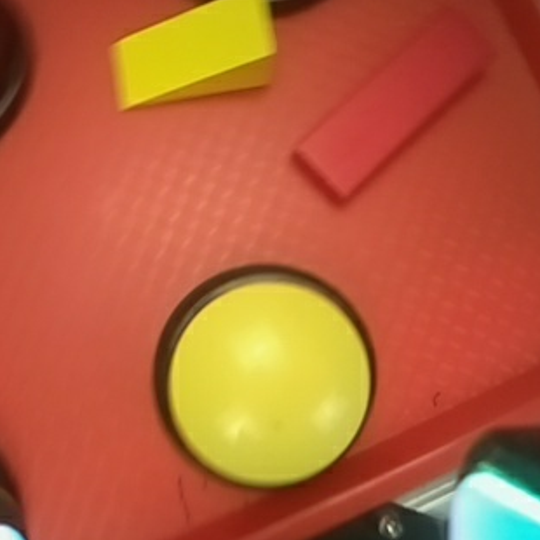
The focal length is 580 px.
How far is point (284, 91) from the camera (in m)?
0.249
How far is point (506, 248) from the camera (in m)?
0.247
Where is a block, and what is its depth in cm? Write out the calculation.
Position in the image: (391, 105)
Opposite edges: (371, 81), (419, 132)
Size in the image = sqrt((419 - 371)^2 + (132 - 81)^2) = 70 px
Real size ≈ 2.9 cm
Distance = focal length * real size / size in the image = 580 * 2.9 / 70 = 24.0 cm
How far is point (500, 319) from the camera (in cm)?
24.5
